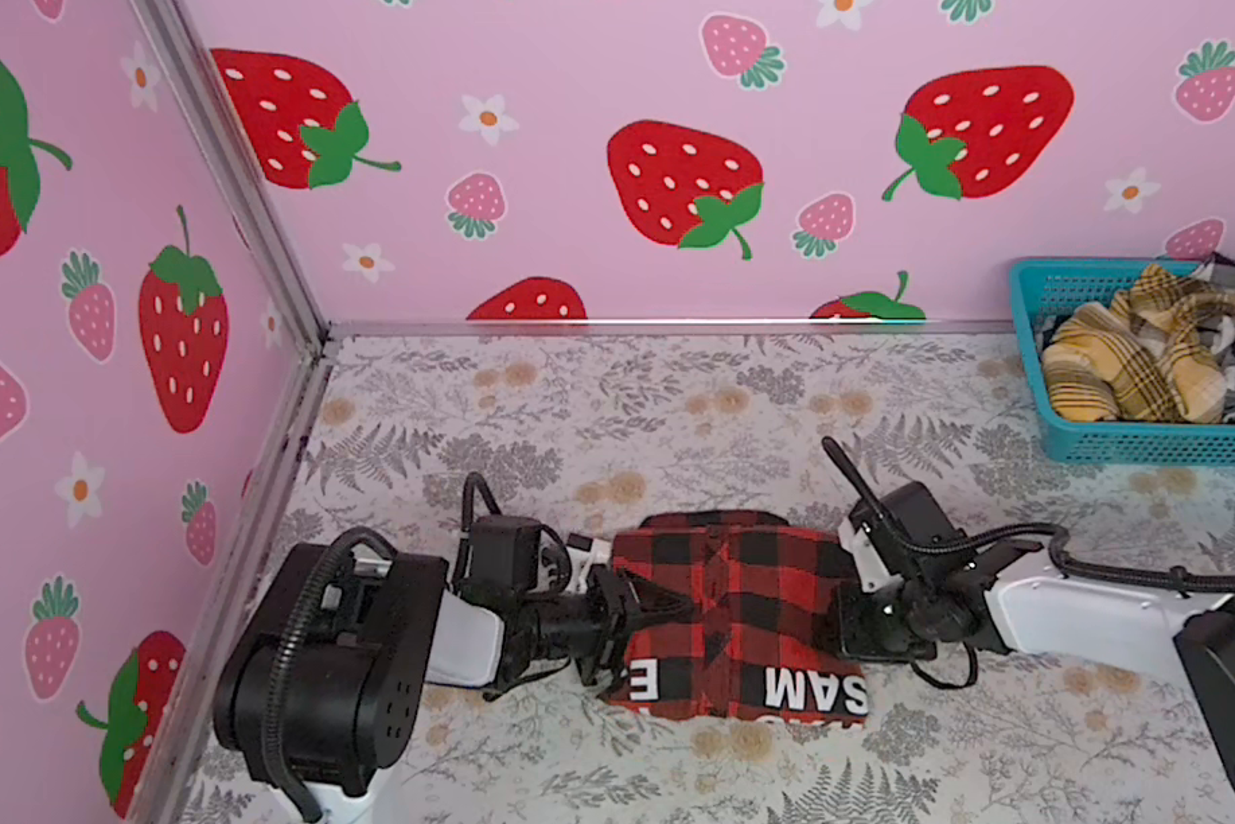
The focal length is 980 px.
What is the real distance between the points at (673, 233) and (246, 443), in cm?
56.0
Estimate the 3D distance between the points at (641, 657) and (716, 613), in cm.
8.1
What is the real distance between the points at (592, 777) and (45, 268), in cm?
63.1
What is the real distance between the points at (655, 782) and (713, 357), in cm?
52.1
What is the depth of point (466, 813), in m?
0.861
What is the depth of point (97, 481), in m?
0.857
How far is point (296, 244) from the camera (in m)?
1.167
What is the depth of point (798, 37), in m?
0.983
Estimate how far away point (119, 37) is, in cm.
91.2
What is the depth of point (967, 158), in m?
1.094
